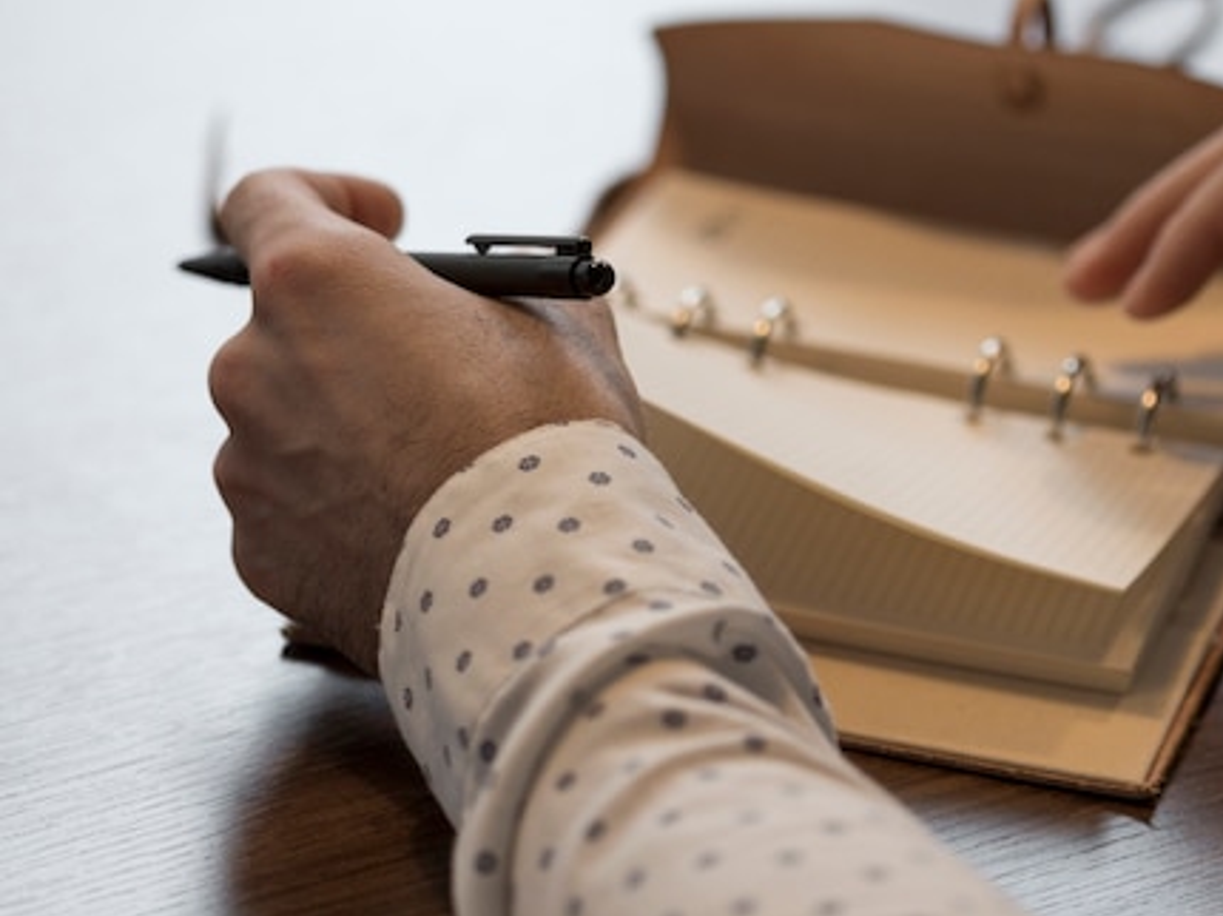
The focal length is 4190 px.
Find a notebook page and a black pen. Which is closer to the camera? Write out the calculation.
Notebook page: pixel (922, 291), depth ≈ 112.3 cm
Black pen: pixel (476, 265), depth ≈ 92.8 cm
Comparison: 92.8 < 112.3
Answer: black pen
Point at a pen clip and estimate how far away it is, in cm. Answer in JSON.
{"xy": [530, 246], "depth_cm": 94.8}
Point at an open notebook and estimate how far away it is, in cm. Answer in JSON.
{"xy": [962, 385], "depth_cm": 105.5}
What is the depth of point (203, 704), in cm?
94.1
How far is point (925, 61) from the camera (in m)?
1.166
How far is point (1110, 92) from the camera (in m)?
1.143
